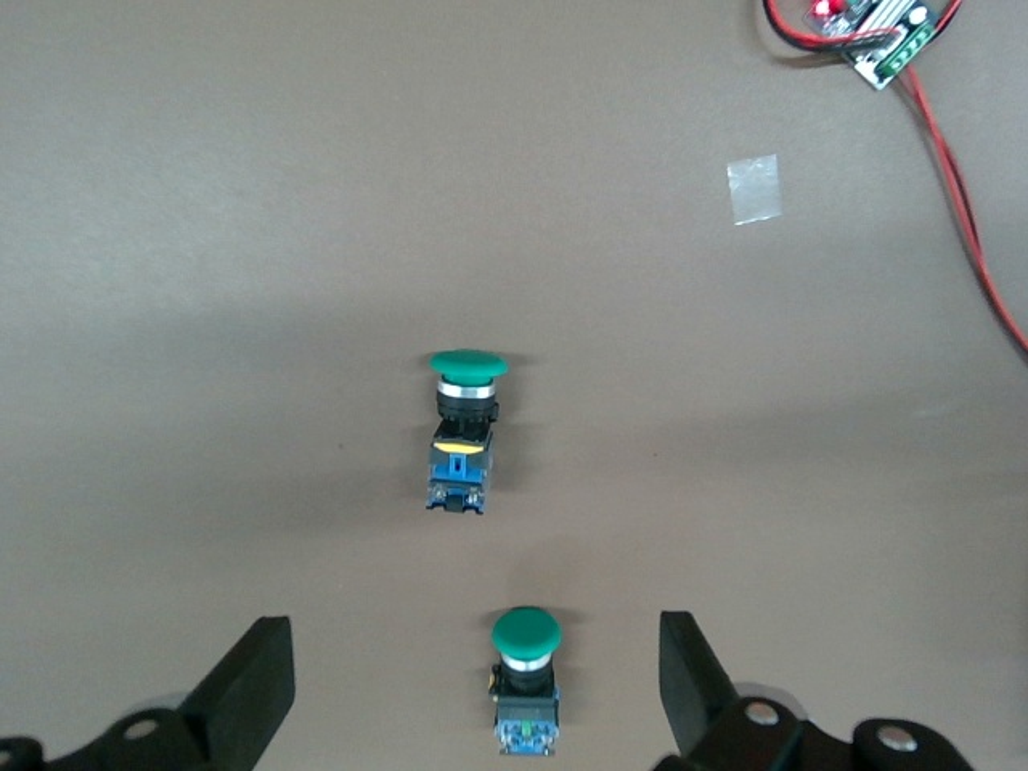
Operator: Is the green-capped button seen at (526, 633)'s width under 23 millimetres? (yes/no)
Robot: No
